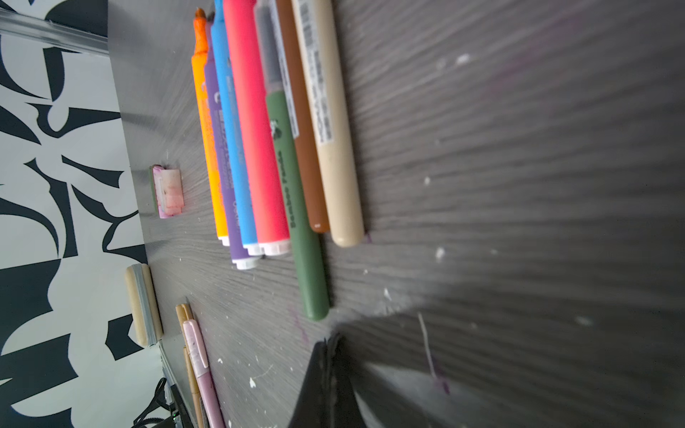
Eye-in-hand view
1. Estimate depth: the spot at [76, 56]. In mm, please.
That's 573 mm.
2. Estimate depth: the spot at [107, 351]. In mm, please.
That's 596 mm.
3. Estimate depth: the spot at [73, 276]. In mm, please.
That's 562 mm.
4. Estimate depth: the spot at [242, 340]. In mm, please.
That's 173 mm.
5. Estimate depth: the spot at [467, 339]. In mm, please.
That's 58 mm.
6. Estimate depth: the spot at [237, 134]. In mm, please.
That's 107 mm.
